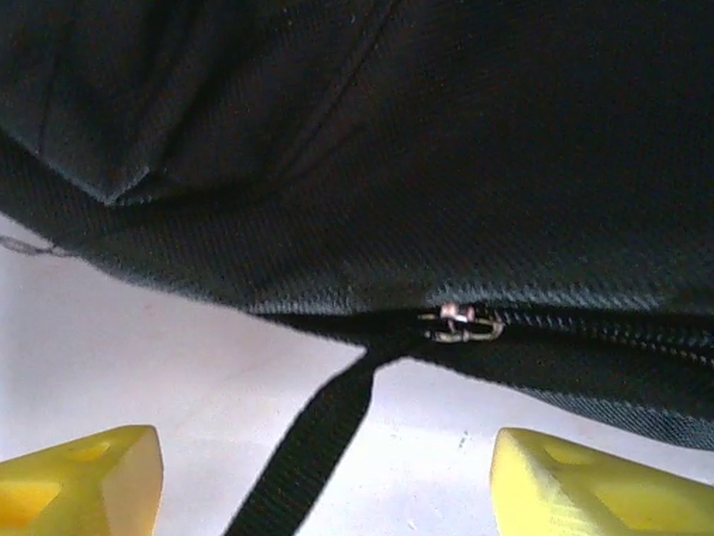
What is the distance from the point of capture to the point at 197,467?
23.3 centimetres

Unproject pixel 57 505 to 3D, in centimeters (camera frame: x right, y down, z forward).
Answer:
(-3.6, 2.9, 6.5)

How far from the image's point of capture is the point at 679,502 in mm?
72

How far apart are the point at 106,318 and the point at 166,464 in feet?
0.227

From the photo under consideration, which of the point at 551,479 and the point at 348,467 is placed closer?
the point at 551,479

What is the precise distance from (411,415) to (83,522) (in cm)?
14.7

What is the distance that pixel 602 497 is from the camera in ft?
0.239

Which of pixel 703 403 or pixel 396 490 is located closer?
pixel 703 403

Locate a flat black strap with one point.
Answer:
(302,463)

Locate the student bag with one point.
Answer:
[435, 131]

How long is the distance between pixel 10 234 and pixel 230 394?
129 mm

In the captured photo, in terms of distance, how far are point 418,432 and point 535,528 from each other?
0.124 metres

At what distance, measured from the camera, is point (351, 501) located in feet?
0.703

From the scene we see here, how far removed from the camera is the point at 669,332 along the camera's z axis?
0.097 m

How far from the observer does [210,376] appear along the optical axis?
0.732 feet

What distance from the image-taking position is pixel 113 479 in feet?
0.242

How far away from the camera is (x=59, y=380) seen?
0.248 m

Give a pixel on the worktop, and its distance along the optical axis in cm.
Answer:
[41, 328], 24.6 cm

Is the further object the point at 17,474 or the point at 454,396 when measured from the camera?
the point at 454,396

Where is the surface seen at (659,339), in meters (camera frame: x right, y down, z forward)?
(0.052, 0.012, 0.098)
